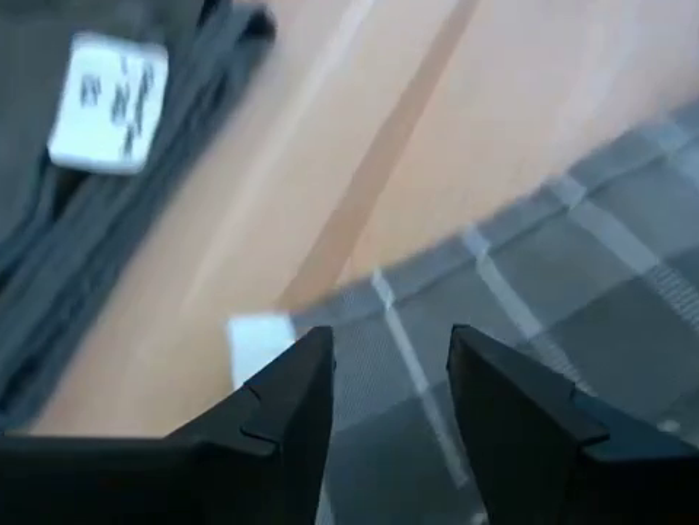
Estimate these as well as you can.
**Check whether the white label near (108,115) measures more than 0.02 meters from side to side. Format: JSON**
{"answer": true}

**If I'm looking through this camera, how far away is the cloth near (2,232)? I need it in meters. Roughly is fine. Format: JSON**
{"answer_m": 0.16}

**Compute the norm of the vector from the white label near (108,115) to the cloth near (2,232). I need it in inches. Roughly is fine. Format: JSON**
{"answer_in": 2}

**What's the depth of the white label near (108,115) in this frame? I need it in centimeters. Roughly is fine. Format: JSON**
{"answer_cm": 17}

